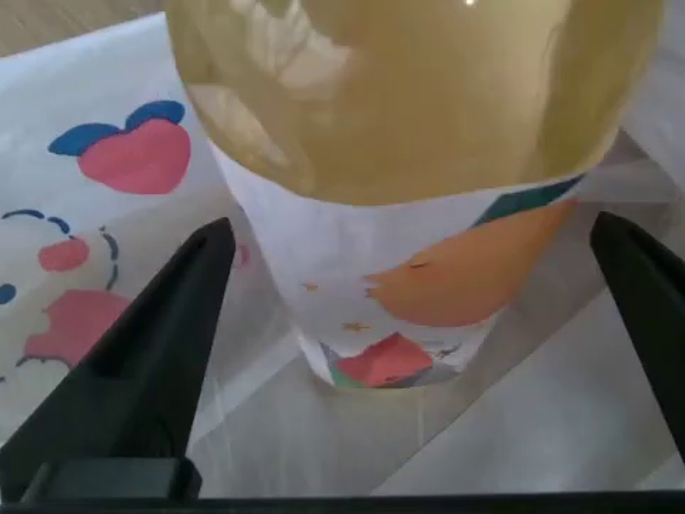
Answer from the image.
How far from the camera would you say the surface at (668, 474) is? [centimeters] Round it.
Estimated at 13 cm.
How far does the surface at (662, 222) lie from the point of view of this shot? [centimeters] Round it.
It's roughly 17 cm from the lens.
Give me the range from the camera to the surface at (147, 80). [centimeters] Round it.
Roughly 11 cm from the viewpoint.
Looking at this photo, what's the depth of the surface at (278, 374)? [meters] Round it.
The surface at (278, 374) sits about 0.17 m away.
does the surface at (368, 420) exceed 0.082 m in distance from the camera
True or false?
true
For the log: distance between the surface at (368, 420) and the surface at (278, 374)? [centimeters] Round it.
Around 4 cm, point to point.
